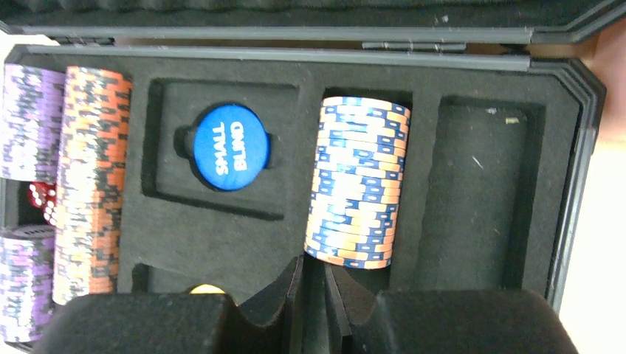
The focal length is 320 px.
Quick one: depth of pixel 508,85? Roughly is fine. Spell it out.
Thirteen centimetres.
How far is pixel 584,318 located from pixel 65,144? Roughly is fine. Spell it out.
Twenty-two centimetres.
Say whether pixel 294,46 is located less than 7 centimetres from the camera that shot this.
No.
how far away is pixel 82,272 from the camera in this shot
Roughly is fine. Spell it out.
Eighteen centimetres.
